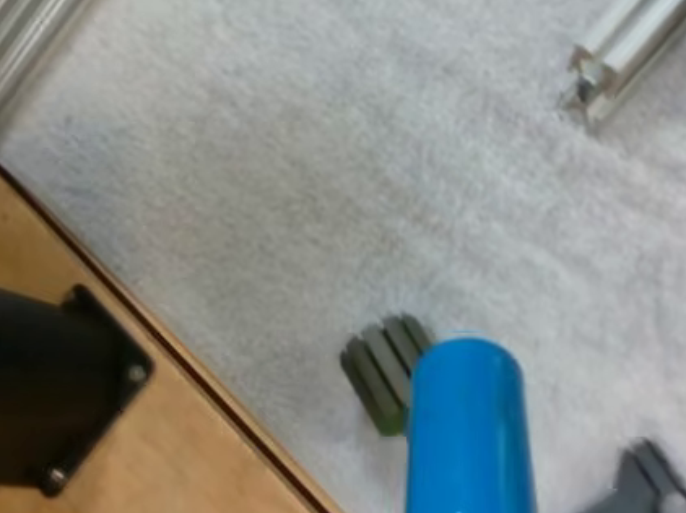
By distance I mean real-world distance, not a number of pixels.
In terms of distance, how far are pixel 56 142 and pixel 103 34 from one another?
0.230ft

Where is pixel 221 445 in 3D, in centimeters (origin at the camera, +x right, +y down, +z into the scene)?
(-6.0, 9.5, 49.6)

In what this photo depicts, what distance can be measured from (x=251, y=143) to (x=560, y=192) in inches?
7.01

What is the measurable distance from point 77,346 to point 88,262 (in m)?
0.077

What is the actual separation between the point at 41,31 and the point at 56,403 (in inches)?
9.86

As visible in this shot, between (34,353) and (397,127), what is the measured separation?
0.680 feet

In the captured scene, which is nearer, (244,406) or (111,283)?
(244,406)

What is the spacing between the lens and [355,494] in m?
0.451

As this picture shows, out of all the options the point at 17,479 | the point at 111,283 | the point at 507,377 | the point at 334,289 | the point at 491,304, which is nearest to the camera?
the point at 507,377

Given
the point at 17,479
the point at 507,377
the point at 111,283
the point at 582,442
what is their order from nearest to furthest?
the point at 507,377 → the point at 582,442 → the point at 17,479 → the point at 111,283

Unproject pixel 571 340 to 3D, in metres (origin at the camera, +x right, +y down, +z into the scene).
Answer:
(0.098, 0.036, 0.419)

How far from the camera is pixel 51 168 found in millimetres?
611

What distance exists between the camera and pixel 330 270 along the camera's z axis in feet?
1.611

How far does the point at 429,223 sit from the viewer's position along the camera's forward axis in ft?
1.545

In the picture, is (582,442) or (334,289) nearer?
(582,442)

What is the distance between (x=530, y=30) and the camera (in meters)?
0.472

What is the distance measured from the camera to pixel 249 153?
1.764 feet

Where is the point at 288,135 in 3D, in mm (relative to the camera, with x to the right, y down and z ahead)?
(-28, -63, 528)

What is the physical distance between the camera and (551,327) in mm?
426

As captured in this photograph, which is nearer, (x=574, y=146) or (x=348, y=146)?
(x=574, y=146)

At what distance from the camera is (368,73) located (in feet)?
1.683

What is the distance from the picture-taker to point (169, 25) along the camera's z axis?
0.594 meters

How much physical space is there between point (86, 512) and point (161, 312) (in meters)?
0.112
